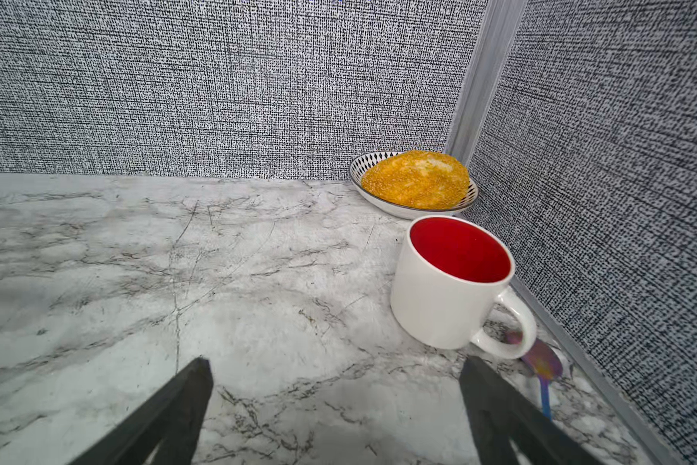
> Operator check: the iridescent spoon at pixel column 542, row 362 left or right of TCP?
The iridescent spoon at pixel column 542, row 362? right.
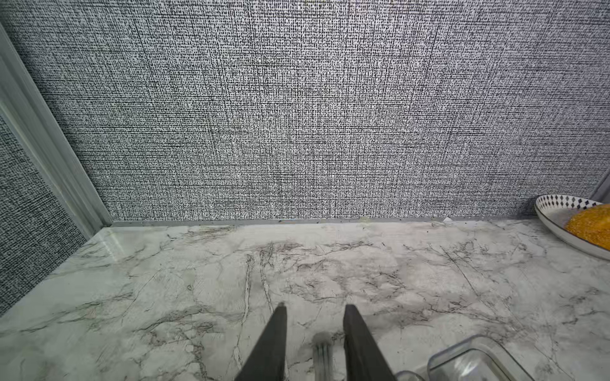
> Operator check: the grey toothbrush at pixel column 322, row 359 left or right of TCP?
The grey toothbrush at pixel column 322, row 359? right.
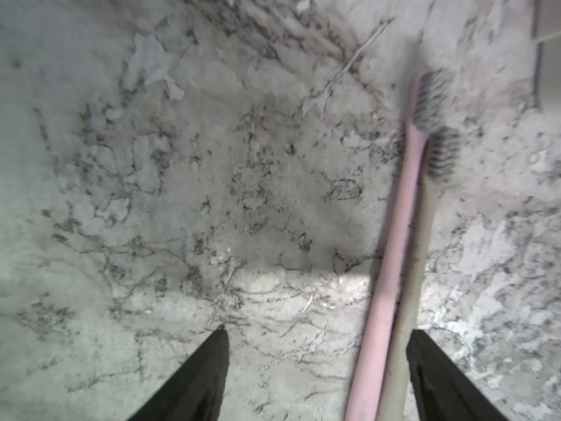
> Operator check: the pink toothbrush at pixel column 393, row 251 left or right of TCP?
The pink toothbrush at pixel column 393, row 251? right.
